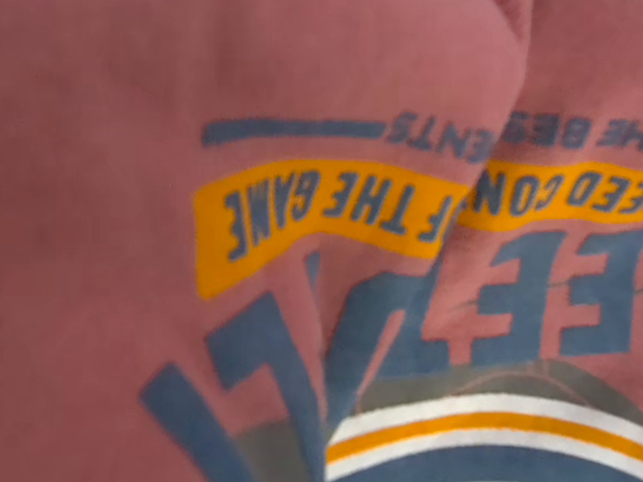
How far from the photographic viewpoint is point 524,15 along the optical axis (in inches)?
3.52

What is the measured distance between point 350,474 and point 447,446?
20mm

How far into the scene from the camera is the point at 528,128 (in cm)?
9.7

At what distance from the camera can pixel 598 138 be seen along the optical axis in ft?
0.333

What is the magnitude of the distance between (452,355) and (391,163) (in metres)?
0.045

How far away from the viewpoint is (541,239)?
10.9 centimetres

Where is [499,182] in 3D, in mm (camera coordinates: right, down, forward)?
(29, -9, 100)

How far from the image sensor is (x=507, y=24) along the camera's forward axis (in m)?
0.089

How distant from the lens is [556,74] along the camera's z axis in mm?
96

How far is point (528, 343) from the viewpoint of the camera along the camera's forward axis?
0.385 ft

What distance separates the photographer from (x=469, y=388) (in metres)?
0.117

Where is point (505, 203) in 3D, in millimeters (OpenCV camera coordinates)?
(31, -6, 102)

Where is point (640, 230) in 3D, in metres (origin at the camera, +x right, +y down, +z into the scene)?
(0.058, -0.002, 0.116)

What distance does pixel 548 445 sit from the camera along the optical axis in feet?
0.406
